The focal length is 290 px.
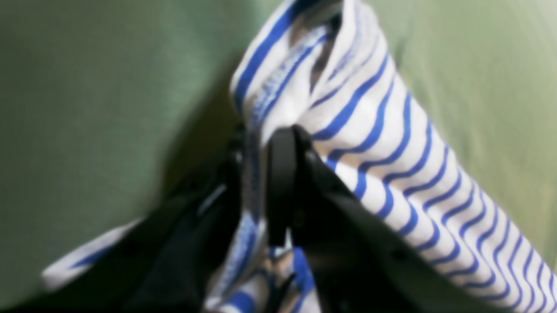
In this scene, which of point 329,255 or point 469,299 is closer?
point 469,299

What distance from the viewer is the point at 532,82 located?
285 mm

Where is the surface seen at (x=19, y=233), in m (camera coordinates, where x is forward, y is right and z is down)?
(0.111, -0.106, 0.031)

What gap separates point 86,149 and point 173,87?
0.164 ft

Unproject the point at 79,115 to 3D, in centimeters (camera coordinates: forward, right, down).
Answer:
(12.5, -9.0, -1.9)

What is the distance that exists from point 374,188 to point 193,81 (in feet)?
0.38

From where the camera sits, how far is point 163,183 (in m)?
0.14

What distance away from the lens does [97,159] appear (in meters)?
0.13

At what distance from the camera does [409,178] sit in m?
0.17

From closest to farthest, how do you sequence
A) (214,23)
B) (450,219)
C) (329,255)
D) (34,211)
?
(329,255), (34,211), (214,23), (450,219)

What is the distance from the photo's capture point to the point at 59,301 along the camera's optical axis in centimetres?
4.8

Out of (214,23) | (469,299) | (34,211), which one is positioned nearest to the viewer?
(469,299)

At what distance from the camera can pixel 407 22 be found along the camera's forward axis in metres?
0.22

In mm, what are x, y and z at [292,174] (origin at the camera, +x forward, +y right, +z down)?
(100, 5, 6)

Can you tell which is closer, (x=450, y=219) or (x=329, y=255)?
(x=329, y=255)

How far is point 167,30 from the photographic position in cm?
14.6

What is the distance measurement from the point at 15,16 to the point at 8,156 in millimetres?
62

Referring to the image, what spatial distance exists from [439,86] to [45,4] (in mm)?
250

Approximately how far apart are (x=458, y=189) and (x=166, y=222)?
18.8 centimetres

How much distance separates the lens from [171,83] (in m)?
0.14

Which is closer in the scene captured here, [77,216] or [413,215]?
[77,216]

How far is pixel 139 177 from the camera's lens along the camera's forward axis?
5.21 inches

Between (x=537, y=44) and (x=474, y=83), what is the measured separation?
0.12 m
